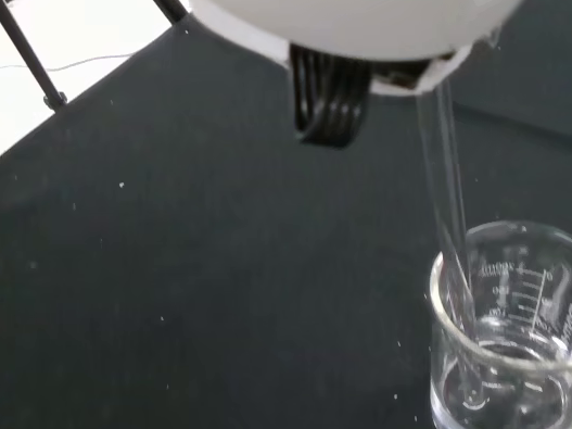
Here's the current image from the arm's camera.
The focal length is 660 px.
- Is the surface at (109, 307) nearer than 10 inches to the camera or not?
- No.
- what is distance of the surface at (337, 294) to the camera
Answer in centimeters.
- Around 37.3 centimeters.
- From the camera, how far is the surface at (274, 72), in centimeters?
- Around 52.6 centimeters.
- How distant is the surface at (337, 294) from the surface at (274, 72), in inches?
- Around 8.8 inches.
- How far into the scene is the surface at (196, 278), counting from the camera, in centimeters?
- Around 39.6 centimeters.
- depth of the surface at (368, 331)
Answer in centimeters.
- Around 35.5 centimeters.
